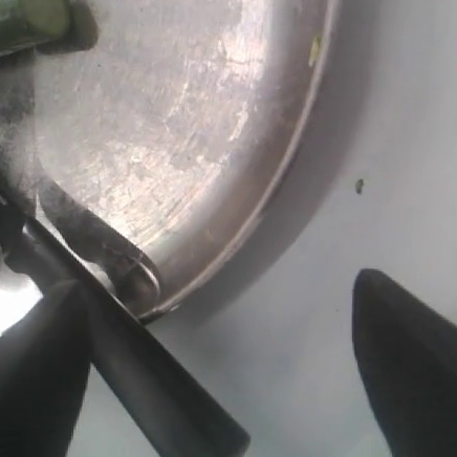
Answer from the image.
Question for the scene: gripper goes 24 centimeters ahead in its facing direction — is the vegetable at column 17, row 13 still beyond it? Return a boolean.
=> false
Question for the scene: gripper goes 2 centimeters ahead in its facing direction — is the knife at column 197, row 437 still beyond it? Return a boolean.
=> false
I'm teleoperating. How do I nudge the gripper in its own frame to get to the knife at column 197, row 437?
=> 0.4 centimeters to the left / 3.5 centimeters down / 0.7 centimeters forward
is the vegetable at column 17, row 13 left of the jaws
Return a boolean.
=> true
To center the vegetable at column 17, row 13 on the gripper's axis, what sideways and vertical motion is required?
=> 7.0 centimeters to the left / 7.1 centimeters up
